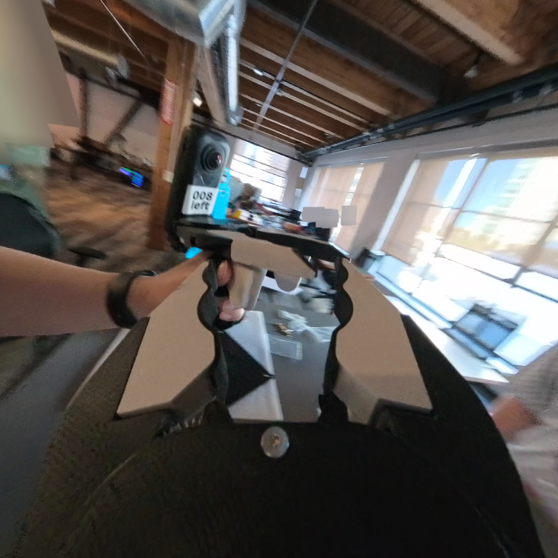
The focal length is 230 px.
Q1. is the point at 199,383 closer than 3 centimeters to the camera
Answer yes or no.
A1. no

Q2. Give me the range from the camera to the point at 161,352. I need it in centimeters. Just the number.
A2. 8

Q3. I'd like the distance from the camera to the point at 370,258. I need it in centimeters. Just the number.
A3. 333

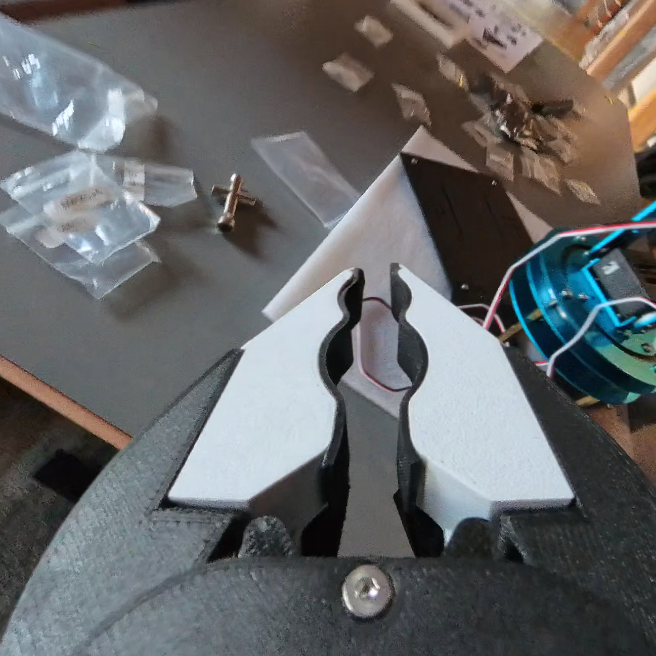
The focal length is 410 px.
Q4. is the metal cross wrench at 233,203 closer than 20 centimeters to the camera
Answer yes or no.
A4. no

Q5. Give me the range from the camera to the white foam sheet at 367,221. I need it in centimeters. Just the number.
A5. 30

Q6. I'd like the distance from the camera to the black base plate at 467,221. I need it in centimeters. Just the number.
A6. 35

